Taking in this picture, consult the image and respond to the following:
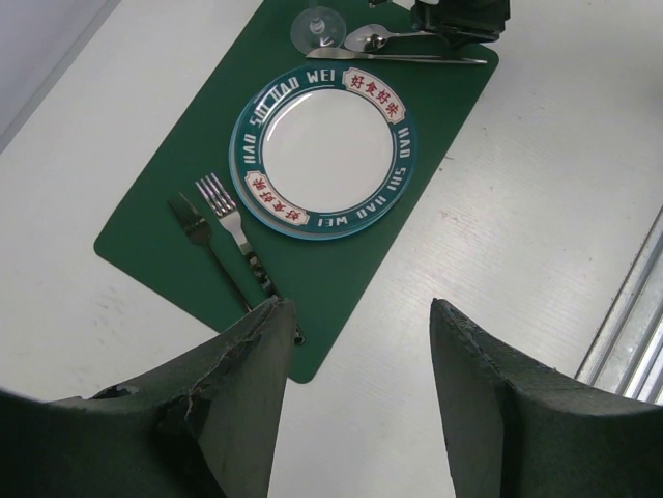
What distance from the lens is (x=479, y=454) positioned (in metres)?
0.082

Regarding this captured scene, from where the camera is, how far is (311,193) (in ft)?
1.634

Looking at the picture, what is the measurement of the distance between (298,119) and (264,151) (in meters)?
0.055

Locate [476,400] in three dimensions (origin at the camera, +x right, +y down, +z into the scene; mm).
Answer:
(28, 31, 84)

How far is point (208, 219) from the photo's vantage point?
1.705ft

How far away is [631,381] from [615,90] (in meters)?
0.335

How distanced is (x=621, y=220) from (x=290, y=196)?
1.221ft

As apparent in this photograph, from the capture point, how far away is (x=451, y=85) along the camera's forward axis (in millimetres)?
524

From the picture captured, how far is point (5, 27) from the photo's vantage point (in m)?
0.520

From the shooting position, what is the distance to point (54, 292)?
20.54 inches

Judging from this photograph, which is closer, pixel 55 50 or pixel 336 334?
pixel 336 334

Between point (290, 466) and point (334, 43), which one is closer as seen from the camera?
point (290, 466)

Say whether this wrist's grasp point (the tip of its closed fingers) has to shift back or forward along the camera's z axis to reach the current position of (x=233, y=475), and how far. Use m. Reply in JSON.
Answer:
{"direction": "back", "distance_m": 0.063}

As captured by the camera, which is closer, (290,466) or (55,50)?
(290,466)

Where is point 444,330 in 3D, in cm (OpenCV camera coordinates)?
(3.0, 2.3, 11.7)

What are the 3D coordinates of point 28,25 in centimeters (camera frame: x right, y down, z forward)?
(-35.2, -26.0, 53.9)

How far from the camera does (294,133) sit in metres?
0.516

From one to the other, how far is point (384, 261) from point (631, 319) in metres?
0.274

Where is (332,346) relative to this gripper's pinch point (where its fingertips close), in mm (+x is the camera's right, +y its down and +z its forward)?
(-7, 79, 327)

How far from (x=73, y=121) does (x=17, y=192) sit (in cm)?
10.7

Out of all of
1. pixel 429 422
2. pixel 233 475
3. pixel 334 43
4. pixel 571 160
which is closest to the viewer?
pixel 233 475

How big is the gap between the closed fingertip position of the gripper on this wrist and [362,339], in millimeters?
334

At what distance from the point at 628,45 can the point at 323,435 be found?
1.910 ft

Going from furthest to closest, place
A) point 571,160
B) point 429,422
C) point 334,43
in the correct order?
point 334,43 → point 571,160 → point 429,422

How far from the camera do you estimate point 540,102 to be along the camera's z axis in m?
0.511

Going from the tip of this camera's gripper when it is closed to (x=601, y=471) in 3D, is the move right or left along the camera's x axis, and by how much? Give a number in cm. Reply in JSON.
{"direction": "right", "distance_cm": 2.3}

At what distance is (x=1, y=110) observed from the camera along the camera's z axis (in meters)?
0.561
